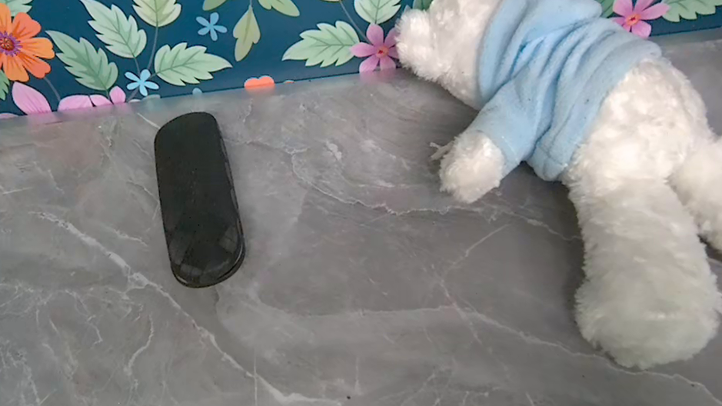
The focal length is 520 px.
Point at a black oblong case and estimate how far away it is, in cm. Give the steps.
Position in the image: (198, 199)
Edge pixels: (159, 207), (236, 193)
Apparent size = sqrt((236 - 159)^2 + (207 - 193)^2) = 78 px
Real size: about 6.1 cm
Distance = focal length * real size / apparent size = 520 * 6.1 / 78 = 40.7 cm
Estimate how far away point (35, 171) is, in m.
0.498
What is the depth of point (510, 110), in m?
0.363
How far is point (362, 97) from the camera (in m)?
0.507
